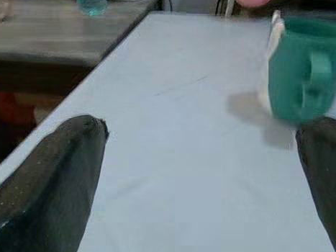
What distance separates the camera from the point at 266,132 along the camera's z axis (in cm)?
29.5

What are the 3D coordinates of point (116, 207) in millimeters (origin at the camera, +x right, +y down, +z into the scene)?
(-37, 59, 216)

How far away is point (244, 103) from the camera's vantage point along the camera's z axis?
1.133ft

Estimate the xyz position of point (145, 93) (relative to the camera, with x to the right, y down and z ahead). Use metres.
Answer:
(-0.029, -0.042, 0.367)

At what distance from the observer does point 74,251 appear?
0.255ft

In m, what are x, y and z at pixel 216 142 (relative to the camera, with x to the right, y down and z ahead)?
(0.047, 0.016, 0.281)

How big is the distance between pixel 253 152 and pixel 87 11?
570 mm

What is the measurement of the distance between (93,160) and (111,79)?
323mm

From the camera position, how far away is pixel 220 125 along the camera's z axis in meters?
0.306

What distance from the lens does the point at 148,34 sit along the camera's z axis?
573mm

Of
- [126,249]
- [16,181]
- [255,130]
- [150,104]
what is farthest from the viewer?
[150,104]

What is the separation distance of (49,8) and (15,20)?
0.426 ft

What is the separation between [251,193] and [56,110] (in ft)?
0.751

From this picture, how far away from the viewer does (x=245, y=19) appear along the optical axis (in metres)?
0.685

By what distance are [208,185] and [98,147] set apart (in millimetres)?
155

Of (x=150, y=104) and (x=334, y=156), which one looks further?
(x=150, y=104)

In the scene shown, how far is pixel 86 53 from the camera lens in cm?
48.2

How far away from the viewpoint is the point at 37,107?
1.078m

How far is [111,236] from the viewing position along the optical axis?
19.6 cm

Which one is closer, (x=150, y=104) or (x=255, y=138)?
(x=255, y=138)

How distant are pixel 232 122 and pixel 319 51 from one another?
0.109m

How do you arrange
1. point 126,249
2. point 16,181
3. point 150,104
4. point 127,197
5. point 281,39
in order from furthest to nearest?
point 150,104, point 281,39, point 127,197, point 126,249, point 16,181

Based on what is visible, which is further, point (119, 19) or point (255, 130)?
point (119, 19)
